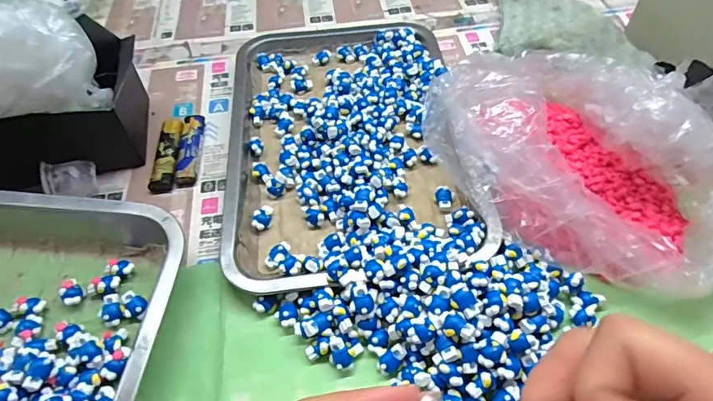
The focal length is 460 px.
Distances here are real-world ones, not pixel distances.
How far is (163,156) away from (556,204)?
33.4cm

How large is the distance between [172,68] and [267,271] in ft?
0.951

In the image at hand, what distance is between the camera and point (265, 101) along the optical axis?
45.5 centimetres

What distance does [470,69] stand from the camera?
41.2 cm

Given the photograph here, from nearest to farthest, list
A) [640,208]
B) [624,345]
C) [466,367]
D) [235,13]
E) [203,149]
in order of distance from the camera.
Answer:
[624,345] < [466,367] < [640,208] < [203,149] < [235,13]

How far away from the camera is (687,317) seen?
0.314 m

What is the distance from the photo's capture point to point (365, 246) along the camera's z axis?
33.7cm

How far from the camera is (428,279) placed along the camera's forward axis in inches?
12.15

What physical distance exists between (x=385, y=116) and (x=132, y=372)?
0.284 m

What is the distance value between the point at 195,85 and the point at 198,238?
0.646 feet

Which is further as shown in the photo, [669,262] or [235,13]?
[235,13]

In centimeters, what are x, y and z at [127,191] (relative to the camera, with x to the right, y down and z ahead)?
(-20.2, -0.8, 41.0)

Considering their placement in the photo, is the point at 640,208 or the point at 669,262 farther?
the point at 640,208

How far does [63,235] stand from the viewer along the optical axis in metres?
0.363

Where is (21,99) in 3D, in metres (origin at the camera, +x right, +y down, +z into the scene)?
(-0.248, -0.075, 0.345)

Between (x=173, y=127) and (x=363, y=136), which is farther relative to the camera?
(x=173, y=127)

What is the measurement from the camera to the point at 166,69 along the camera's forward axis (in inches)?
20.19

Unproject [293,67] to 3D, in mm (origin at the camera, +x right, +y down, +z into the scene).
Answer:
(-67, -142, 493)

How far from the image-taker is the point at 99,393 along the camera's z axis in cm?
29.2

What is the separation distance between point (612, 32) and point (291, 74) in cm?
33.8

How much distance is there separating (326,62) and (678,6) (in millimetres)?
360

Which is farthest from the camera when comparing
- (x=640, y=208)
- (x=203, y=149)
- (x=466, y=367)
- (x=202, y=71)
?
(x=202, y=71)

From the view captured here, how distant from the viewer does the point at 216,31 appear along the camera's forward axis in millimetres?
553
